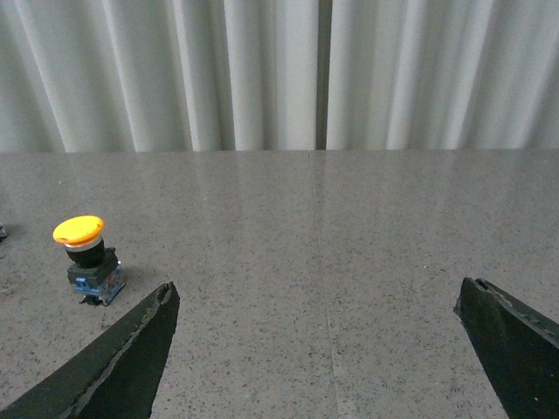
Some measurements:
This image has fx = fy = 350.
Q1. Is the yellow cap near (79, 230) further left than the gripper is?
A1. yes

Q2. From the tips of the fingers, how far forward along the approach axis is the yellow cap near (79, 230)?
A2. 16.4 centimetres

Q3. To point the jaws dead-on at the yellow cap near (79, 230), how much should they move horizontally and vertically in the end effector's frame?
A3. left: 17.5 centimetres and down: 8.6 centimetres

